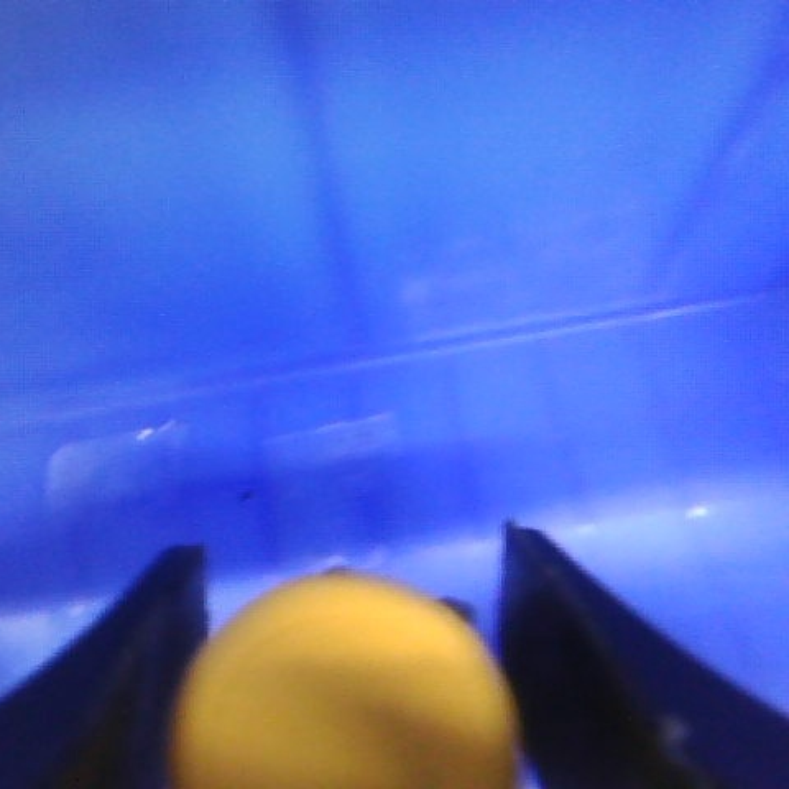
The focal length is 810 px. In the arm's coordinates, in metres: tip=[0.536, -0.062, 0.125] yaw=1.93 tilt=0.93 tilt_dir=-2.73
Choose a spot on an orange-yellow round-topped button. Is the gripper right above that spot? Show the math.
Orange-yellow round-topped button: at (344, 682)
Where the gripper would land: (357, 597)
Error right in the picture ≈ 0.000 m
Error up in the picture ≈ -0.017 m
Picture right, in the arm's axes = (cos(yaw), sin(yaw)) = (cos(1.93), sin(1.93)) = (-0.352, 0.936)
Picture up, in the arm's axes = (-sin(yaw), cos(yaw)) = (-0.936, -0.352)
Move = error right × picture right + error up × picture up = 0.000 × (-0.352, 0.936) + (-0.017) × (-0.936, -0.352) = (0.016, 0.006) m
New position = tip + move = (0.536, -0.062) + (0.016, 0.006) = (0.552, -0.056) m
Distance to move = √(0.016² + 0.006²) = 0.017 m
Lined up (within 0.02 m)? 0.017 < 0.02, so yes
